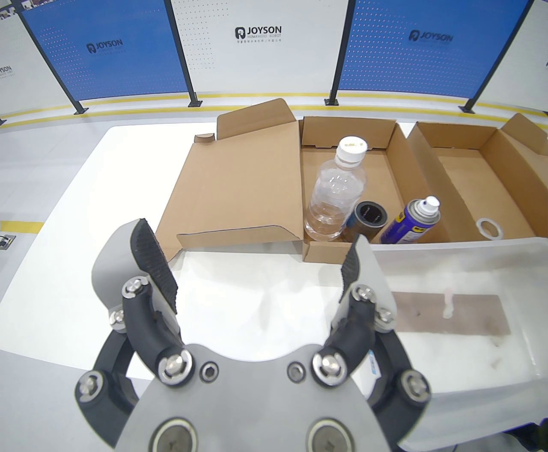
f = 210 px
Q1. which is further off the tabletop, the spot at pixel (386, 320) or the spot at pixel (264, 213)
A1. the spot at pixel (386, 320)

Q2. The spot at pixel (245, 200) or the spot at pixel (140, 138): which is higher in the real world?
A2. the spot at pixel (245, 200)

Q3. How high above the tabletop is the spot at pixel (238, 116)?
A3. approx. 69 mm

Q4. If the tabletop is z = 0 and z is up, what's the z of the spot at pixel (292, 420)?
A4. approx. 264 mm

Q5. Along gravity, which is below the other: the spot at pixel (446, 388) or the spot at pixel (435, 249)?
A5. the spot at pixel (446, 388)

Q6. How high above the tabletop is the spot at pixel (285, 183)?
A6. approx. 61 mm

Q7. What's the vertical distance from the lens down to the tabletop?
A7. approx. 329 mm

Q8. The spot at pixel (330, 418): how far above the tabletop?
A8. approx. 263 mm

